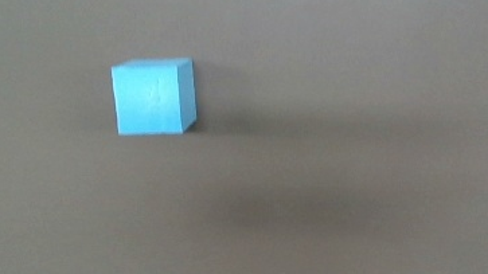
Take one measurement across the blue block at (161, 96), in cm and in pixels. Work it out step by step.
True span ≈ 7.5 cm
Endpoints: (114, 100), (196, 94)
Span in pixels = √((196 − 114)² + (100 − 94)²) = 82 px
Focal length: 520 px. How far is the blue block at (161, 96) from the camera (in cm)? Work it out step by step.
Distance from the camera = focal length × true span / span in pixels = 520 × 7.5 / 82 = 47.6 cm
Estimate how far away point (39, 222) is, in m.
0.551
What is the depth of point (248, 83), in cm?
50.6
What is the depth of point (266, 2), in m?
0.483
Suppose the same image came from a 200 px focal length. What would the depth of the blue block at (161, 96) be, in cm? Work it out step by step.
Distance from the camera = focal length × true span / span in pixels = 200 × 7.5 / 82 = 18.3 cm
